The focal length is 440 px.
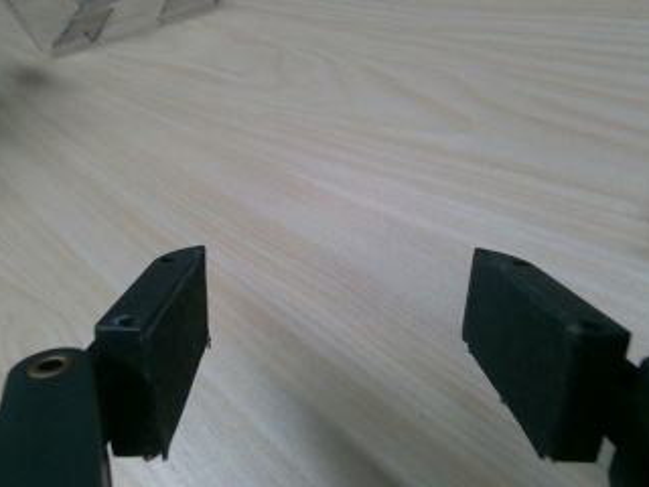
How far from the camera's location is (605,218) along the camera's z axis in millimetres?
136

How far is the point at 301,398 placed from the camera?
0.407ft

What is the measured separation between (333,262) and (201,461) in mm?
72

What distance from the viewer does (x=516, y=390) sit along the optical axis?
0.081m

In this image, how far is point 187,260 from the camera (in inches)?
3.48

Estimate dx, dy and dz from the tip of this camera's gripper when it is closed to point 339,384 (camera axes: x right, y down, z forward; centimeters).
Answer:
(0.3, 3.3, 1.1)

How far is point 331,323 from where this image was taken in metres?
0.136

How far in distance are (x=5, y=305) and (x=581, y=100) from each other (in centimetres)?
24.1

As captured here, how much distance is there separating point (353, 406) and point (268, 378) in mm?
27

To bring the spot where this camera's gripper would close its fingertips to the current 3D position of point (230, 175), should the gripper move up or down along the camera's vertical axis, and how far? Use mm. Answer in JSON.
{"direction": "up", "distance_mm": 36}

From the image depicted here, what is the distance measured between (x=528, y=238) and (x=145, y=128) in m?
0.193

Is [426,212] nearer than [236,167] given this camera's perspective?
Yes

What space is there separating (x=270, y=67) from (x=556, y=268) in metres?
0.174

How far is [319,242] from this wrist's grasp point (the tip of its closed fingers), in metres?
0.044

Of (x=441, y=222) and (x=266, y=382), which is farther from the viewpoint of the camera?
(x=441, y=222)

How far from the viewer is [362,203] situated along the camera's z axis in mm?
162

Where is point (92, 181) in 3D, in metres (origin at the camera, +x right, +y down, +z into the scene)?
(-0.117, -0.031, 0.214)

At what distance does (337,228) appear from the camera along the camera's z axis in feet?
0.519

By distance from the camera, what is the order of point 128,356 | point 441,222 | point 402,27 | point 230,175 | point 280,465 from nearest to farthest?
point 128,356 → point 280,465 → point 441,222 → point 230,175 → point 402,27

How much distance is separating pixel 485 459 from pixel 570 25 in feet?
0.596

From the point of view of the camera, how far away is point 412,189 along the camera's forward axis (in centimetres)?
16.1

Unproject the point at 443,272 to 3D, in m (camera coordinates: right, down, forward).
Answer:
(0.036, 0.009, 0.138)

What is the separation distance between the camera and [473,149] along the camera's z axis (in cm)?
16.6

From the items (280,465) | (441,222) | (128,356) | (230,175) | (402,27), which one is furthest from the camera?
(402,27)

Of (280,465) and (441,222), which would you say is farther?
(441,222)

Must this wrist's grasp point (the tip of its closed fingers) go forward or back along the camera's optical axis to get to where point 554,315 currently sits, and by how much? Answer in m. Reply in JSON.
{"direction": "back", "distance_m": 0.042}

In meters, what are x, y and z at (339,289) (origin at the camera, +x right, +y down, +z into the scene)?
(0.005, 0.015, 0.143)
